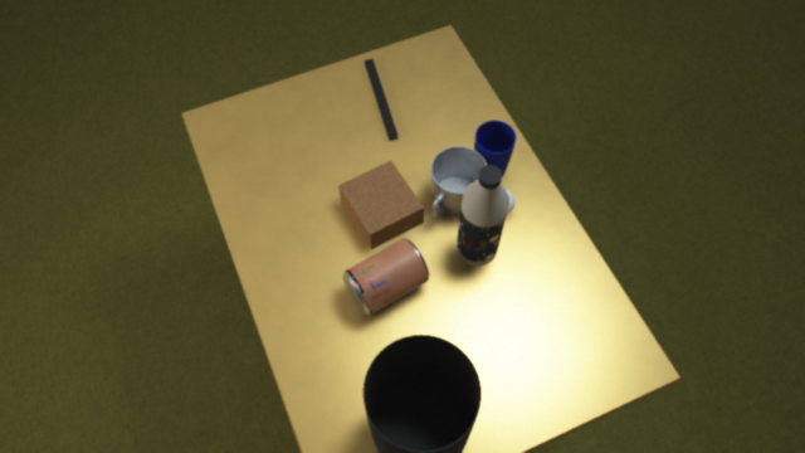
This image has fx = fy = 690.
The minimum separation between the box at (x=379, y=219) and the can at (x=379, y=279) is 2.8 cm.
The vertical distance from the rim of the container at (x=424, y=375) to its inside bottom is 16.9 cm.
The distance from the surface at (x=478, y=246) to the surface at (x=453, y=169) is 17.3 cm.
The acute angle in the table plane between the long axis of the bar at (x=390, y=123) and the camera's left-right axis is 75 degrees.
